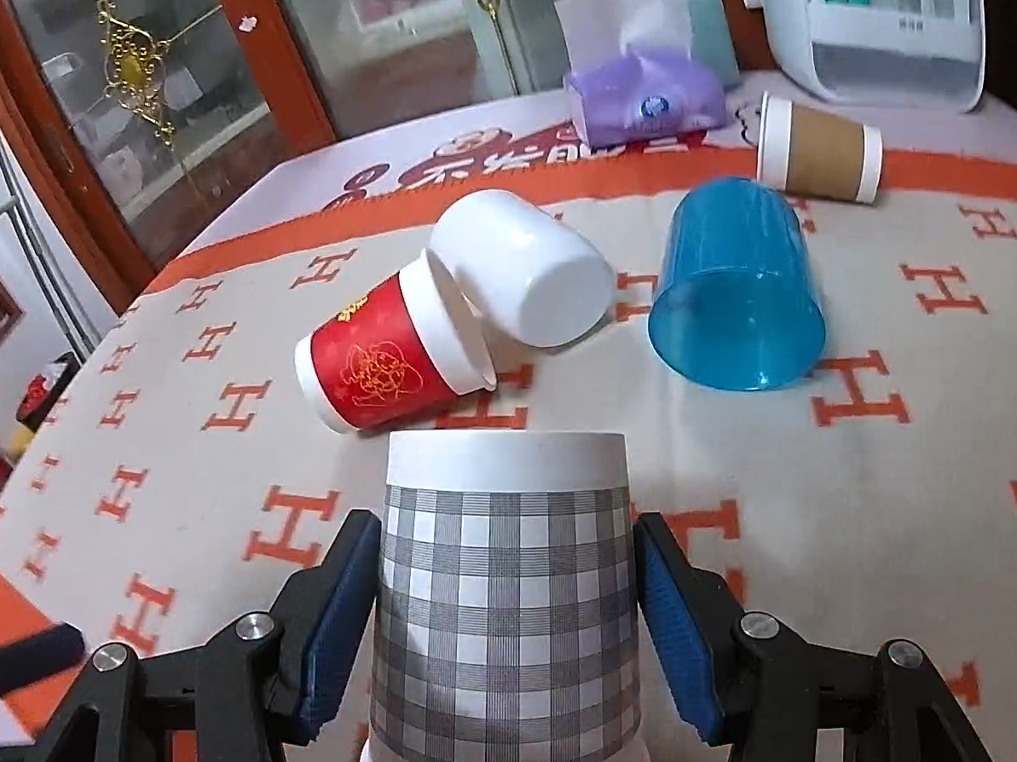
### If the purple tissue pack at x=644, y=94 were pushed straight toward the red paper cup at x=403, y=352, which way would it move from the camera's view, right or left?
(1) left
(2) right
1

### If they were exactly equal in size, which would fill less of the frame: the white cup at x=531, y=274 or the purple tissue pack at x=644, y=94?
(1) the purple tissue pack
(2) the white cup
1

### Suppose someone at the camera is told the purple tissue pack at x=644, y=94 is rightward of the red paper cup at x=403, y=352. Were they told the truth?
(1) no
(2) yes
2

